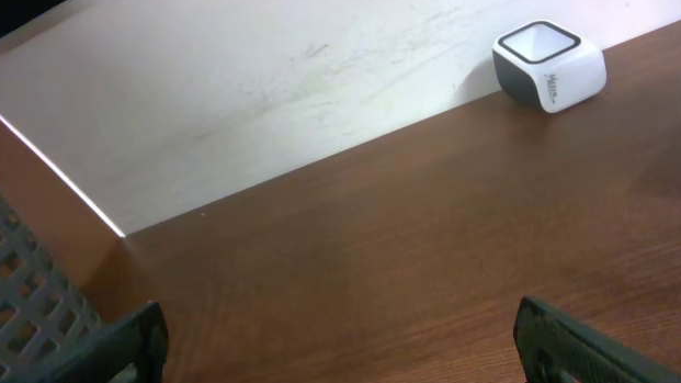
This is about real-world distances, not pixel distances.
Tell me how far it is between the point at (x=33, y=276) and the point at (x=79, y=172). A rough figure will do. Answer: roughly 40 centimetres
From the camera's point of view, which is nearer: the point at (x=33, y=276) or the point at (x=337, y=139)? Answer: the point at (x=33, y=276)
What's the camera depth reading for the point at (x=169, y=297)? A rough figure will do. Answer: roughly 47 centimetres
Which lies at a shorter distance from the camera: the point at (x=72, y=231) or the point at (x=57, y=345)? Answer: the point at (x=57, y=345)
